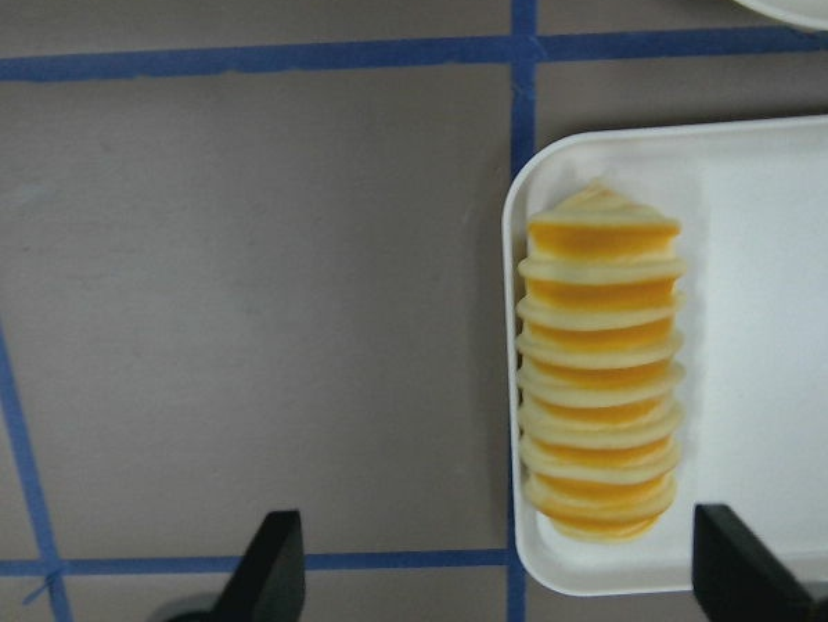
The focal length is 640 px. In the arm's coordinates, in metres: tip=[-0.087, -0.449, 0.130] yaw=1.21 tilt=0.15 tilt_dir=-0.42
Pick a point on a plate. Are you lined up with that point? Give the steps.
Plate: pixel (777, 198)
Spot straight below the gripper: (474, 342)
Offset right in the image ~ 0.126 m
Offset up in the image ~ 0.063 m
Image right, in the arm's axes = (cos(yaw), sin(yaw)) = (cos(1.21), sin(1.21)) = (0.353, 0.936)
Image up, in the arm's axes = (-sin(yaw), cos(yaw)) = (-0.936, 0.353)
Move = offset right * image right + offset up * image up = 0.126 * (0.353, 0.936) + 0.063 * (-0.936, 0.353) = (-0.014, 0.140) m
New position = tip + move = (-0.087, -0.449) + (-0.014, 0.140) = (-0.101, -0.309) m
Length of the move = sqrt((-0.014)**2 + 0.140**2) = 0.141 m
Lined up (within 0.02 m)? 0.141 >= 0.02, so no
